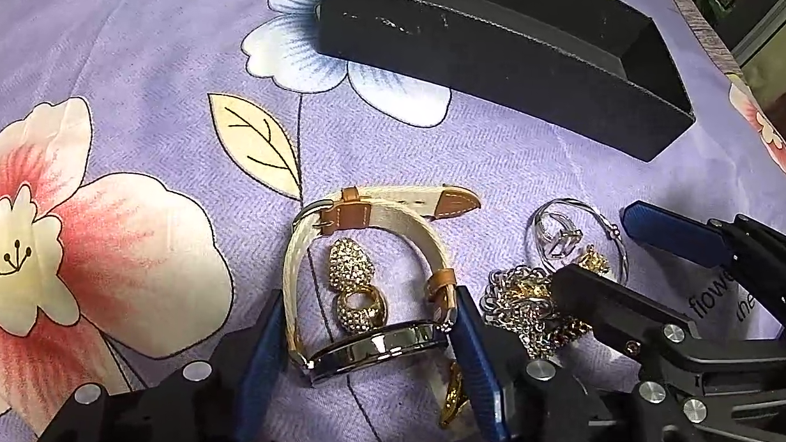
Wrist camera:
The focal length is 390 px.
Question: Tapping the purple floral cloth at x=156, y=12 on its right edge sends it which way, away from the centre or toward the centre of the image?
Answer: away from the centre

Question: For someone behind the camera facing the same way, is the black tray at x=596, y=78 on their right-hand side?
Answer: yes

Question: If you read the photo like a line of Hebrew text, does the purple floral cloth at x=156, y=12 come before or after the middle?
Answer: after

